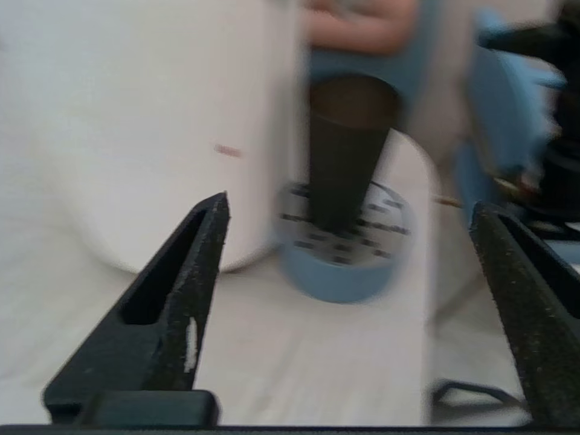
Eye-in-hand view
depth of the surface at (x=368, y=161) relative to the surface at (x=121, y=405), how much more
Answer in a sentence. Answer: My estimate is 22.5 cm.
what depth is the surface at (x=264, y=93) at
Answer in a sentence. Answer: The depth is 27.7 cm.
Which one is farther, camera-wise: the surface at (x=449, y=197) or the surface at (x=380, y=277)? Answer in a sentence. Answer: My answer is the surface at (x=449, y=197).
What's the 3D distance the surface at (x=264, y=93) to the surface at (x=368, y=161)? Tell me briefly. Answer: Roughly 8.9 cm in a straight line.
